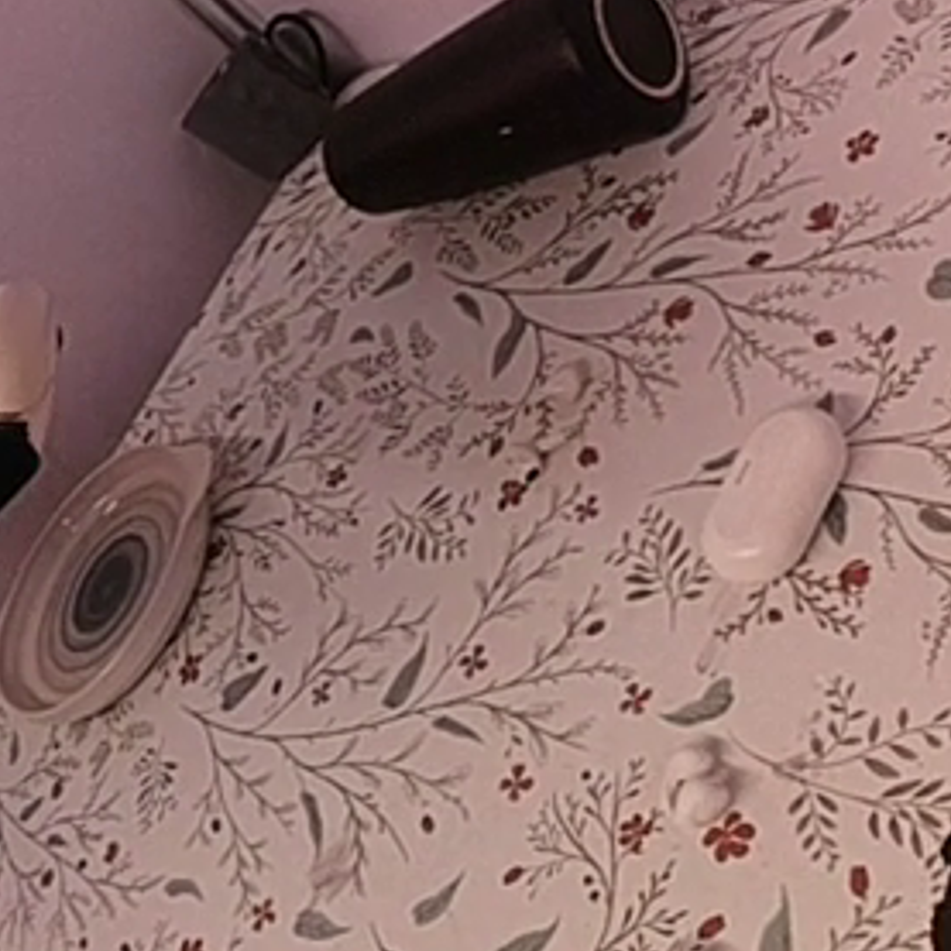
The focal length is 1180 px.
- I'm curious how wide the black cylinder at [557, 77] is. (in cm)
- My estimate is 8.6 cm.
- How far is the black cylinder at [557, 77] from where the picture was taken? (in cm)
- Around 53.8 cm.
